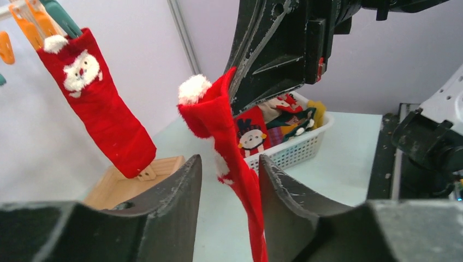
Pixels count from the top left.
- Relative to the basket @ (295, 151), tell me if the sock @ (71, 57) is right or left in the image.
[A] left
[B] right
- A
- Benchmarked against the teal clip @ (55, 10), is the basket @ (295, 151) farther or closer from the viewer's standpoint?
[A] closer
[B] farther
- B
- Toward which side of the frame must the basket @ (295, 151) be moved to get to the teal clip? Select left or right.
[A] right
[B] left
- B
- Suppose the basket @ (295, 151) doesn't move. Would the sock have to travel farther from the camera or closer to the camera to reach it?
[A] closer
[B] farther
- B
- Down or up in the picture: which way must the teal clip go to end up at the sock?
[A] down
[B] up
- A
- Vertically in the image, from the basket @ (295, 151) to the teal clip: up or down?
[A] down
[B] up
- B
